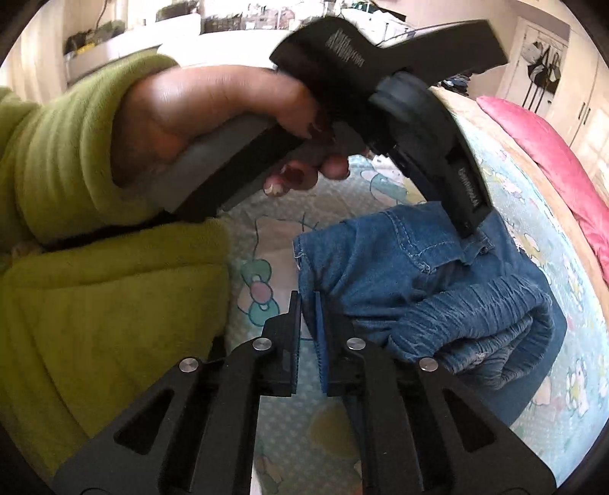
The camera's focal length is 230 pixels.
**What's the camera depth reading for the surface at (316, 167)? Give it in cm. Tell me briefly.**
Roughly 12.2 cm.

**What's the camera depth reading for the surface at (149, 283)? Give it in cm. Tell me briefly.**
Roughly 11.6 cm.

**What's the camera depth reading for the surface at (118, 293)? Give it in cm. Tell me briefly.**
Roughly 10.2 cm.

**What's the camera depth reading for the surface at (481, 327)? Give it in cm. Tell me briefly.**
Roughly 10.9 cm.

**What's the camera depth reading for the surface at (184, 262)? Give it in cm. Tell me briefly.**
Roughly 13.1 cm.

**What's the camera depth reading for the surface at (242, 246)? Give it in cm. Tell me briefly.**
Roughly 17.6 cm.

